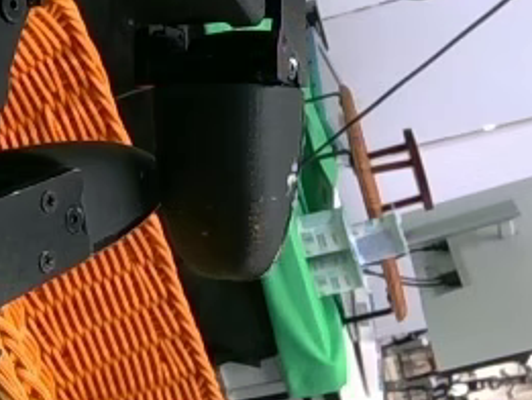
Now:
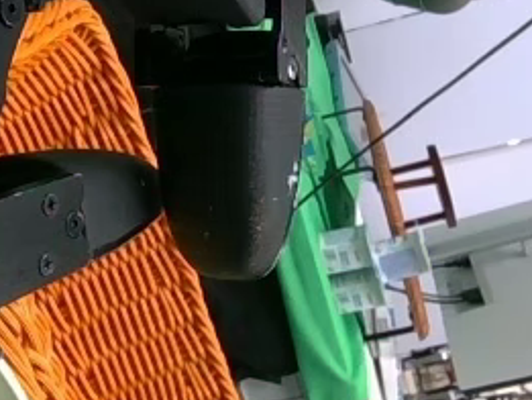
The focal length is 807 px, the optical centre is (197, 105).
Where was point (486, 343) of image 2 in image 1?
[464, 325]
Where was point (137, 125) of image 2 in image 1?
[108, 101]
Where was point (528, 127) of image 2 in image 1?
[503, 111]
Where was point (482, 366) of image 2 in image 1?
[459, 347]
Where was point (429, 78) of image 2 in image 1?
[405, 65]
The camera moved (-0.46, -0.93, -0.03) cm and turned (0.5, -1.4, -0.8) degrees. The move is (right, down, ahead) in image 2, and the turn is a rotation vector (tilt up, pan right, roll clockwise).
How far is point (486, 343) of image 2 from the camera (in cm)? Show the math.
In image 1: (464, 325)
Lens distortion: small
Without the rotation = (464, 325) rotated by (-0.5, 1.4, 0.8) degrees = (484, 338)
Shift in y = 338 - 343 = -5 px, too small to triangulate
Estimated depth ≈ 124.7 cm
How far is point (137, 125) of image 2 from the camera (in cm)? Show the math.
In image 1: (108, 101)
Lens distortion: small
Without the rotation = (108, 101) rotated by (-0.5, 1.4, 0.8) degrees = (128, 107)
Shift in y = 107 - 125 = -18 px
Pixels from centre = 107 - 105 = 2 px
Depth = (focal length * move down - pixels from centre * move ahead) / shift = (807 * (-0.93) - 2 * (-0.03)) / (-18) = (-750.51 - (-0.06)) / (-18) = -750.45 / (-18) = 41.7 cm
